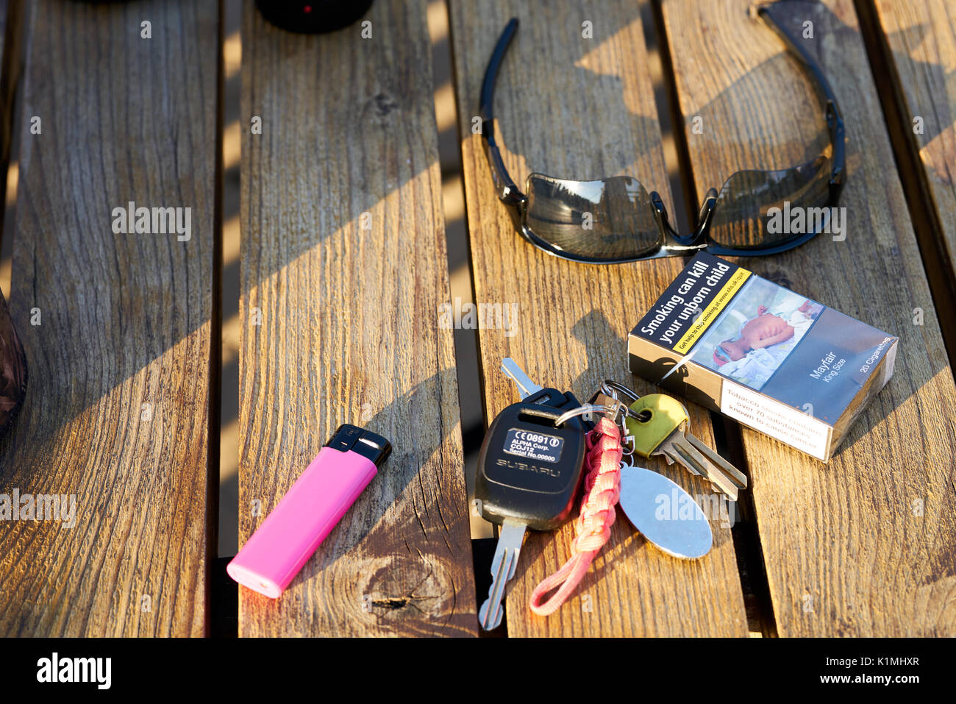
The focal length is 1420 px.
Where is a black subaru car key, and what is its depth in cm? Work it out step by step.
Pixel: (526, 475)
Edge pixels: (490, 628), (546, 389)
Apparent size = sqrt((546 - 490)^2 + (628 - 389)^2) = 245 px
Physical size: about 9.6 cm
Distance = focal length * physical size / apparent size = 1420 * 9.6 / 245 = 55.6 cm
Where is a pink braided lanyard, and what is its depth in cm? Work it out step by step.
Pixel: (588, 516)
Edge pixels: (554, 612), (617, 427)
Apparent size = sqrt((617 - 554)^2 + (612 - 427)^2) = 195 px
Physical size: about 7.6 cm
Distance = focal length * physical size / apparent size = 1420 * 7.6 / 195 = 55.3 cm
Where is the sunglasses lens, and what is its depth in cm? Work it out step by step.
Pixel: (592, 217)
Edge pixels: (528, 204), (658, 231)
Apparent size = sqrt((658 - 528)^2 + (231 - 204)^2) = 133 px
Physical size: about 5.9 cm
Distance = focal length * physical size / apparent size = 1420 * 5.9 / 133 = 63.0 cm
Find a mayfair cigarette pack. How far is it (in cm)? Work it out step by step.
Pixel: (761, 354)
Edge pixels: (644, 315), (876, 394)
Apparent size = sqrt((876 - 644)^2 + (394 - 315)^2) = 245 px
Physical size: about 9.9 cm
Distance = focal length * physical size / apparent size = 1420 * 9.9 / 245 = 57.4 cm
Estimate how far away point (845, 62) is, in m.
0.71
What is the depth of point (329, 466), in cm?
57.3
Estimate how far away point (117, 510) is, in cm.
57.6
